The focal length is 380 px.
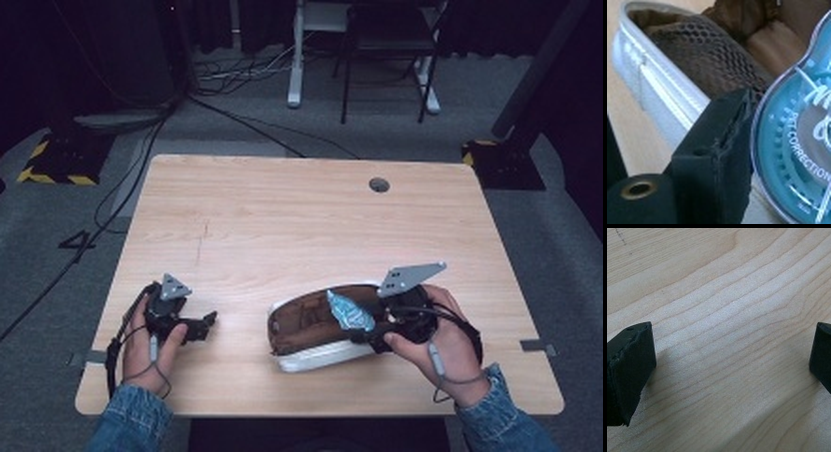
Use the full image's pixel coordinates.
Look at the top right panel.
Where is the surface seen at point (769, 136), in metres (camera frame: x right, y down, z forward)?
(0.011, 0.005, 0.083)

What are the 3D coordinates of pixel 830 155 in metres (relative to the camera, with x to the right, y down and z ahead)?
(0.023, 0.009, 0.076)

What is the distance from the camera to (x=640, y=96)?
0.160m

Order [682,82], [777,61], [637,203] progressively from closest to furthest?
1. [637,203]
2. [682,82]
3. [777,61]

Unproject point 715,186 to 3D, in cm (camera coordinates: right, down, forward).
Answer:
(0.0, 1.3, 7.1)

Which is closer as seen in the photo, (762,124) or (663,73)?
(762,124)

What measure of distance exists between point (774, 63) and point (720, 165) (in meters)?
0.176

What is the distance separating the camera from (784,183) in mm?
80

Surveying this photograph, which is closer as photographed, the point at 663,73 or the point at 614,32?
the point at 663,73

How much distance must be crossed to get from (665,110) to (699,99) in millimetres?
17

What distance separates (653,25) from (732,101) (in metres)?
0.124

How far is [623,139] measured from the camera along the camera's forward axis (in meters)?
0.267

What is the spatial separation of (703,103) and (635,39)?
42mm

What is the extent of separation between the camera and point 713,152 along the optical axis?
0.234 feet

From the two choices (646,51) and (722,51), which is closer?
(646,51)

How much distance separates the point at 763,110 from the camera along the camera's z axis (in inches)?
3.33

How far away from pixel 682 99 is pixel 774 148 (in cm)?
6.2

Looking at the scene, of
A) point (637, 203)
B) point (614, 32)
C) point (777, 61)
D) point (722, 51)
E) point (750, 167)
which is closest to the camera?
point (637, 203)

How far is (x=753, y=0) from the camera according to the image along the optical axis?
230 mm

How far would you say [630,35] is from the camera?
0.155 metres

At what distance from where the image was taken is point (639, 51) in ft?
0.497

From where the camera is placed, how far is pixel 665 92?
144 millimetres
